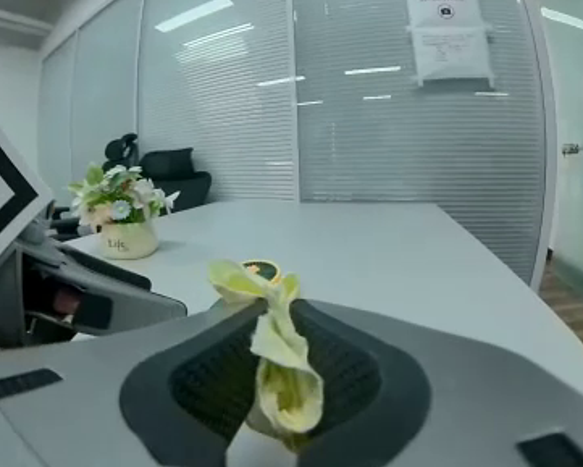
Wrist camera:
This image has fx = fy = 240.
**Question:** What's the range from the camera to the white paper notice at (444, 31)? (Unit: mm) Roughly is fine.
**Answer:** 707 mm.

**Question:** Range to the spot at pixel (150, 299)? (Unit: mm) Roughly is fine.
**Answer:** 156 mm.

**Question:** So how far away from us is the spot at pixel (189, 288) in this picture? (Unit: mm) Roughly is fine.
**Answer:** 383 mm.

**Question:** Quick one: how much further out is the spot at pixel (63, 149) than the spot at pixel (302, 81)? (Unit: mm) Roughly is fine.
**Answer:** 823 mm.

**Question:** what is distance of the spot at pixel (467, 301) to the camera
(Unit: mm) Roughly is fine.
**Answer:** 312 mm.

